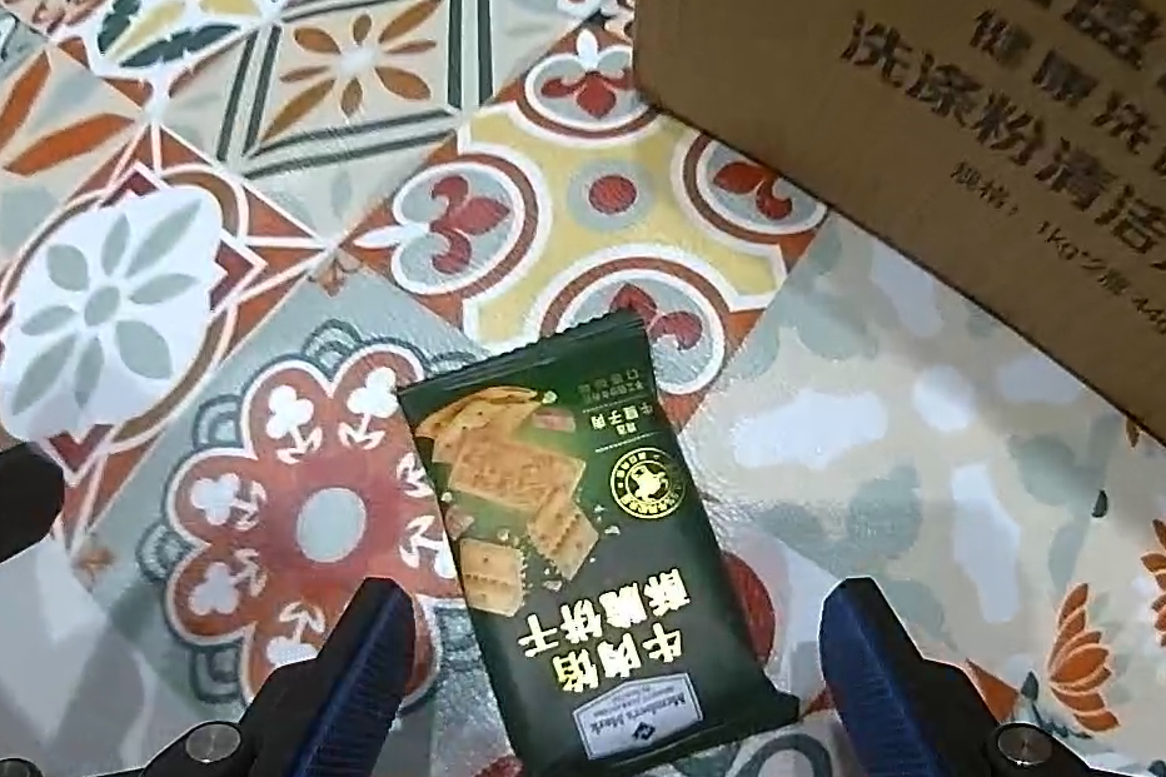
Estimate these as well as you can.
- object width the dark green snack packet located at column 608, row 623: 4.6 cm
